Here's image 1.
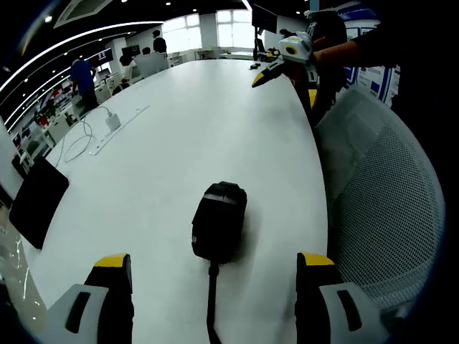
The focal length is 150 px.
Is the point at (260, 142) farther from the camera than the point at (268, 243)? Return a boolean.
True
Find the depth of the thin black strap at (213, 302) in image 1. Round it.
6 inches
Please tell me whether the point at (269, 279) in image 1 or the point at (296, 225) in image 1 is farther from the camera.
The point at (296, 225) in image 1
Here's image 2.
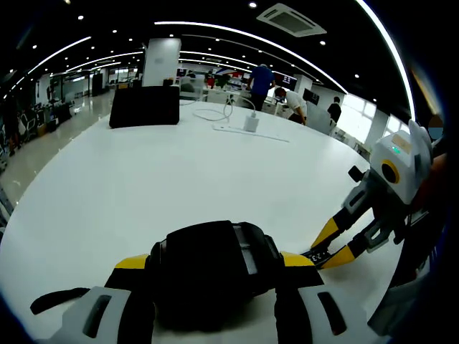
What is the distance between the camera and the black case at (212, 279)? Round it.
2 inches
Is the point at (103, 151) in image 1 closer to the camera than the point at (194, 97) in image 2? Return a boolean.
True
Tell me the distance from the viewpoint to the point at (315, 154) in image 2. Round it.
20 inches
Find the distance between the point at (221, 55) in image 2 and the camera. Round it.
180 inches
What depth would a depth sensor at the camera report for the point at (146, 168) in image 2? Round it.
9 inches
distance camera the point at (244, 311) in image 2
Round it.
4 inches
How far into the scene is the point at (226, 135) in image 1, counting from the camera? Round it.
13 inches
